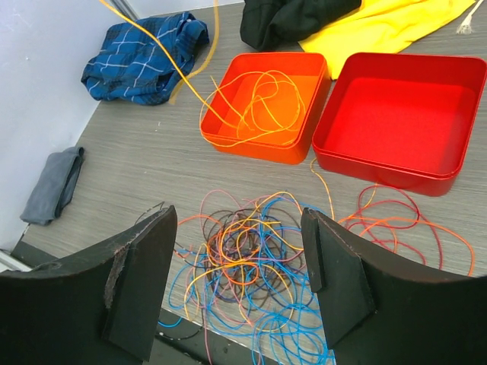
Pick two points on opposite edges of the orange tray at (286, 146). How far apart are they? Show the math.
Actual span ≈ 19.7 cm
Edges: (255, 158), (275, 52)
Apparent span = √((275 - 255)² + (158 - 52)²) = 108 px
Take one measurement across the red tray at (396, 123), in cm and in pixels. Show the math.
Actual span ≈ 19.2 cm
Edges: (380, 182), (412, 55)
Apparent span = √((412 - 380)² + (182 - 55)²) = 131 px
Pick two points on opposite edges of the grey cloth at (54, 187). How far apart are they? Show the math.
Actual span ≈ 19.0 cm
Edges: (38, 224), (74, 147)
Apparent span = √((74 - 38)² + (224 - 147)²) = 85 px
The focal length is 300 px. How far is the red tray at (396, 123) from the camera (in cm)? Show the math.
Distance from the camera = focal length × actual span / apparent span = 300 × 19.2 / 131 = 44.0 cm
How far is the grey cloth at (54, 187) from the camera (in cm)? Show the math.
Distance from the camera = focal length × actual span / apparent span = 300 × 19.0 / 85 = 67.1 cm
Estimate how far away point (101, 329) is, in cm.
7.5
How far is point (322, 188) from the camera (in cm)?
45.0
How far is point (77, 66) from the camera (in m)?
0.787
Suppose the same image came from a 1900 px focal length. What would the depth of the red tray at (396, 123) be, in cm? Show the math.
Distance from the camera = focal length × actual span / apparent span = 1900 × 19.2 / 131 = 278.5 cm
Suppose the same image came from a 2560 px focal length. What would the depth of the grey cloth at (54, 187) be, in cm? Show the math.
Distance from the camera = focal length × actual span / apparent span = 2560 × 19.0 / 85 = 572.2 cm
